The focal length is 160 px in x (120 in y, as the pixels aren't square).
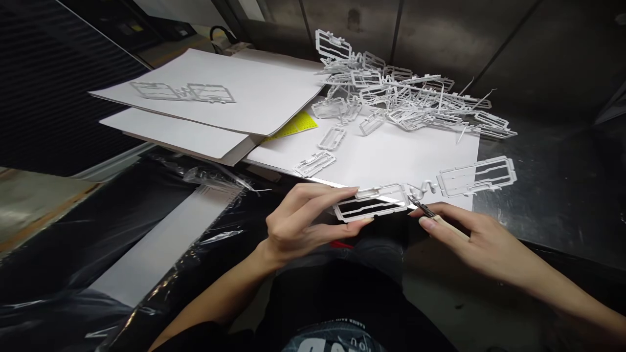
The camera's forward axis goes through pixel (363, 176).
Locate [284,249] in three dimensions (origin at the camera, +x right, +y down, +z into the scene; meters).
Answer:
(-0.086, 0.106, 0.169)

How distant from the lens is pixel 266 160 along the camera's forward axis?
344 millimetres

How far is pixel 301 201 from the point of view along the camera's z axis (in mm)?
155

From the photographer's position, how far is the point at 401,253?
1.573 ft

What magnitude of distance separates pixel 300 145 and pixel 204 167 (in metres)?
0.318

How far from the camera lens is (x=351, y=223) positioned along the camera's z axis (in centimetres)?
18.1

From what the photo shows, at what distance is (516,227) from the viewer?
0.960 feet

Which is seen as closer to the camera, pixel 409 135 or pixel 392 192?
pixel 392 192

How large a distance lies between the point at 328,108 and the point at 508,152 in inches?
18.52

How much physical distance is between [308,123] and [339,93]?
18.1 centimetres

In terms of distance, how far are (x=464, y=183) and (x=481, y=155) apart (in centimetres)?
26.2

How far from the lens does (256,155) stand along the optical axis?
34.9 cm

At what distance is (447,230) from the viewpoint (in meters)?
0.161

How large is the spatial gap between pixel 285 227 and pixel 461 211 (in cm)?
19.2

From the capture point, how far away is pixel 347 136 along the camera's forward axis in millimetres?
379

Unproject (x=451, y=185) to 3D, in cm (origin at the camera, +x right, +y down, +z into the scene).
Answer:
(10.2, 1.6, 18.1)

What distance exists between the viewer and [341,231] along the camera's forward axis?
7.01 inches

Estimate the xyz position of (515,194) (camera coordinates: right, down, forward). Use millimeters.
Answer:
(316, 53, 324)

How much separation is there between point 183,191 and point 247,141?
0.571 m

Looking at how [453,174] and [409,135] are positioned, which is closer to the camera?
[453,174]
